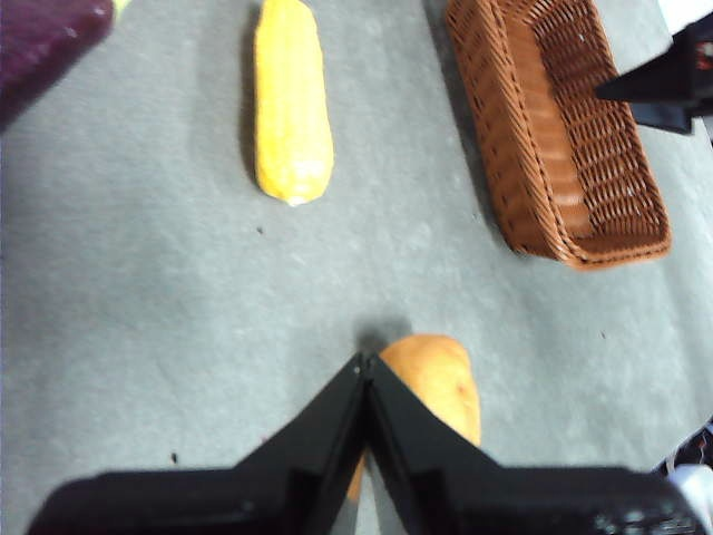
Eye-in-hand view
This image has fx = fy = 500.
dist the surface at <44, 416> to the surface at <452, 278> = 10 inches
d(the surface at <233, 50>, the surface at <150, 375>) = 8 inches
the surface at <44, 416> distance from lens = 8 inches
the surface at <596, 359> depth estimate = 18 inches
the surface at <371, 264> camera range = 13 inches
the surface at <312, 297> distance to camera = 11 inches
the surface at <150, 375> camera depth = 9 inches
the surface at <452, 278> camera depth = 14 inches
